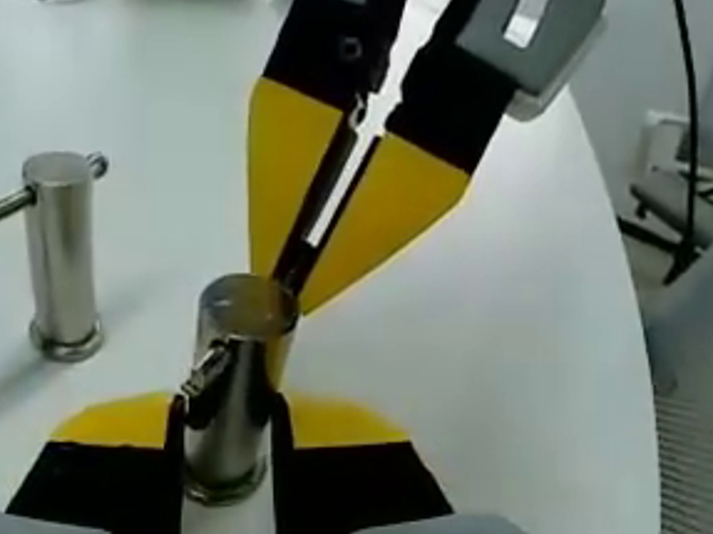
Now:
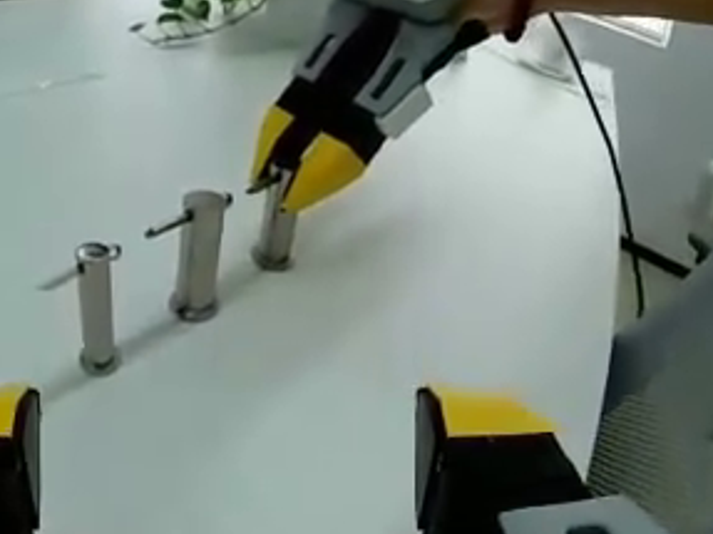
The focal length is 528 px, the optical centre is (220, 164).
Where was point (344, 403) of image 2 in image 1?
hidden
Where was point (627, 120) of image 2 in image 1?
hidden
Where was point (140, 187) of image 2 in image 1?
[2, 160]
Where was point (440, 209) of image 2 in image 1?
hidden
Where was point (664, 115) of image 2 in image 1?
[592, 67]
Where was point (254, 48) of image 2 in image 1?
out of view
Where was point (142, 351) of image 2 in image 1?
out of view
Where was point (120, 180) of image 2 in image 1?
out of view
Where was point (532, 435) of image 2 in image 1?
on the gripper
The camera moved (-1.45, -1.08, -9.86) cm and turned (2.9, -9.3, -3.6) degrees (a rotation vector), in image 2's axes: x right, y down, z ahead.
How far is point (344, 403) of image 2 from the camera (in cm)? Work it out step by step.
In image 1: hidden, so can't triangulate
Depth ≈ 21.7 cm
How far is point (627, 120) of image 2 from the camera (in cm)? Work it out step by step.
In image 1: hidden, so can't triangulate
Depth ≈ 180.0 cm
